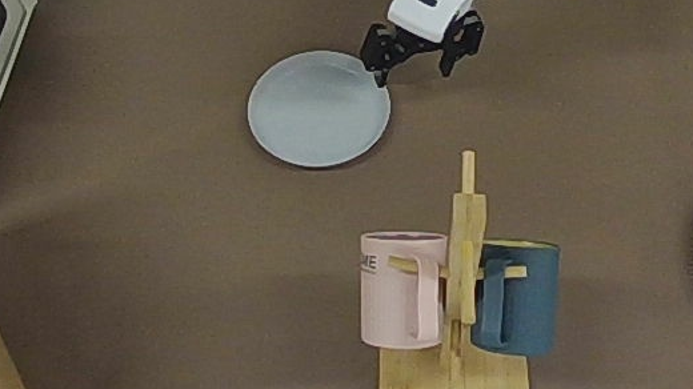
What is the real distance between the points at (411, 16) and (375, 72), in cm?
17.1
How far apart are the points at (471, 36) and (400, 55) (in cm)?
9.4
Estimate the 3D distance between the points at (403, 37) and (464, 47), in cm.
10.6
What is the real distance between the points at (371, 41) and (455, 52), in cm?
11.6
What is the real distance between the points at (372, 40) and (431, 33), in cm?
13.3
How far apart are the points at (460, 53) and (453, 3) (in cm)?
16.9
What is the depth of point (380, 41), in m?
0.958
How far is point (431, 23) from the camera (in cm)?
86.3
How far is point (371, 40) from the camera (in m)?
0.978
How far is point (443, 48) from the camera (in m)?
1.005
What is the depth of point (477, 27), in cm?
100.2
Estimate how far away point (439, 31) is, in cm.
86.3
